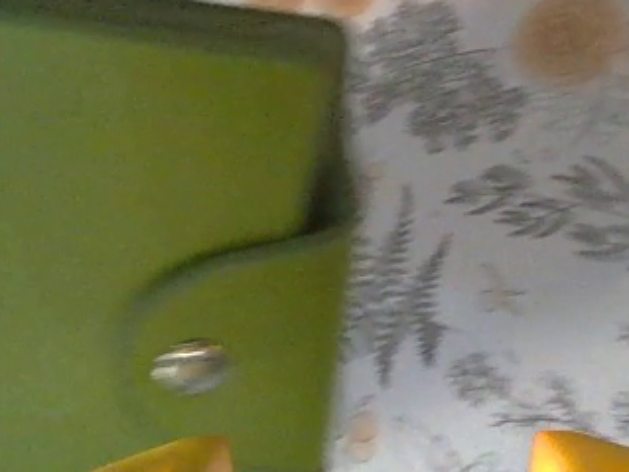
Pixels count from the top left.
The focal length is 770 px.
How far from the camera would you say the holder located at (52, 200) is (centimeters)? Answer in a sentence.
Measured from the camera, the holder located at (52, 200) is 11.4 cm away.
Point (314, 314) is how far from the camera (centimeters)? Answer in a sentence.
Point (314, 314) has a depth from the camera of 11.8 cm.
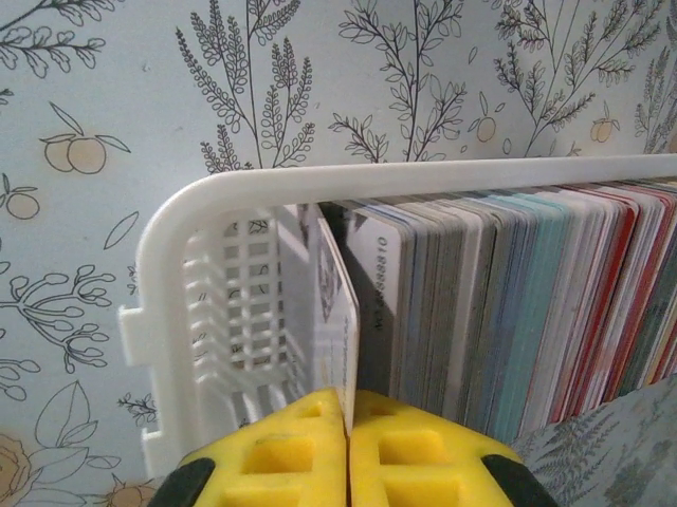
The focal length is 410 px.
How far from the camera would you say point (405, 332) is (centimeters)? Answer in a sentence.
Measured from the camera, point (405, 332) is 9.8 cm away.
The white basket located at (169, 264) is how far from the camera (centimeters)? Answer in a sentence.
The white basket located at (169, 264) has a depth from the camera of 11.2 cm.
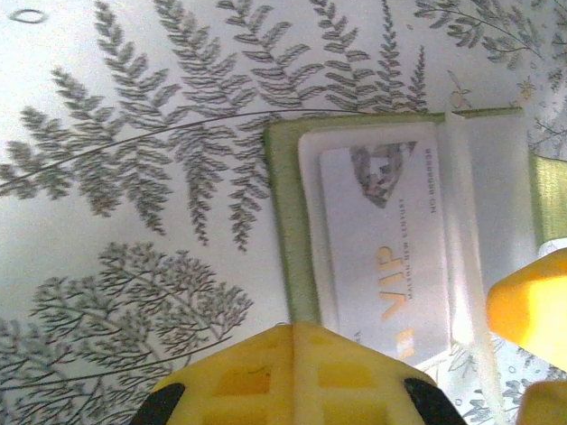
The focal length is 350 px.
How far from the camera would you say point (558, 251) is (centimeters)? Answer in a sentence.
Measured from the camera, point (558, 251) is 12.2 cm away.
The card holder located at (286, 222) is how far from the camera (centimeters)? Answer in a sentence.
The card holder located at (286, 222) has a depth from the camera of 11.8 cm.
